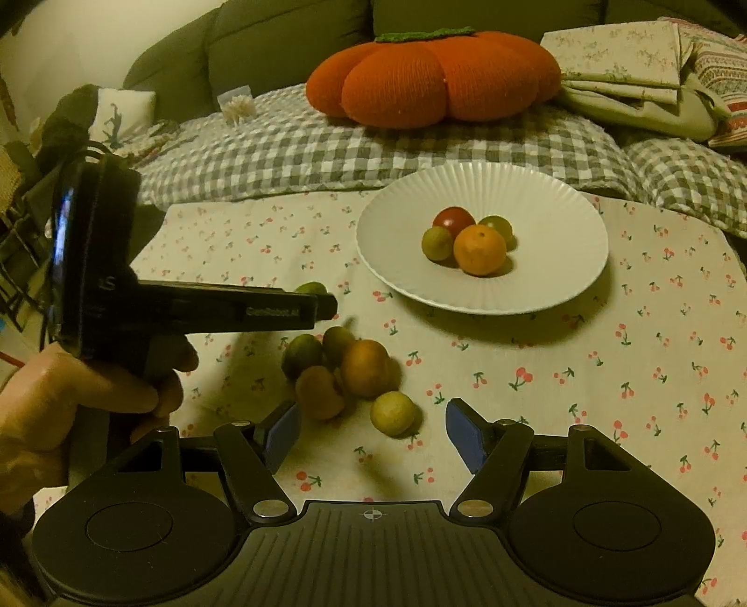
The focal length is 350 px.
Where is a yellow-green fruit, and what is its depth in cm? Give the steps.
Location: (393, 413)
Edge pixels: (376, 429), (408, 397)
Size in the image = √((408 − 376)² + (429 − 397)²) = 45 px
True size ≈ 2.7 cm
Depth = focal length × true size / size in the image = 350 × 2.7 / 45 = 21.0 cm
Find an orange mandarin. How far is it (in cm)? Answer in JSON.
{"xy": [480, 250], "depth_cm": 25.3}
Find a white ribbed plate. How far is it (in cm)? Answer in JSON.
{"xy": [560, 210], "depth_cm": 27.5}
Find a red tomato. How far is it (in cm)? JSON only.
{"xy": [453, 221], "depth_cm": 28.3}
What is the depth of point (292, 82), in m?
0.789
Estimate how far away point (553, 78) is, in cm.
32.8
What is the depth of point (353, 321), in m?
0.277
